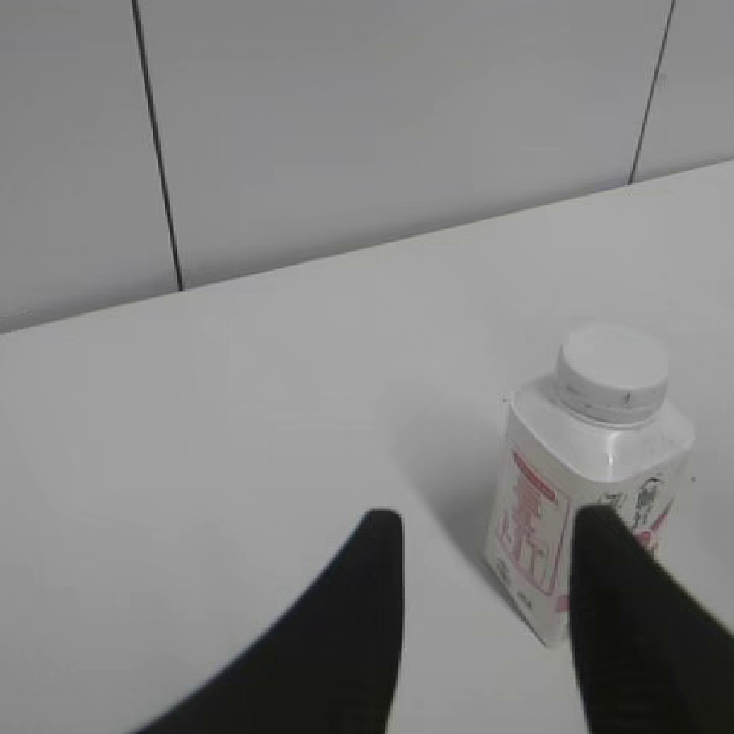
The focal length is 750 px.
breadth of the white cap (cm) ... 3.8
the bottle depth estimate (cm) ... 26.2
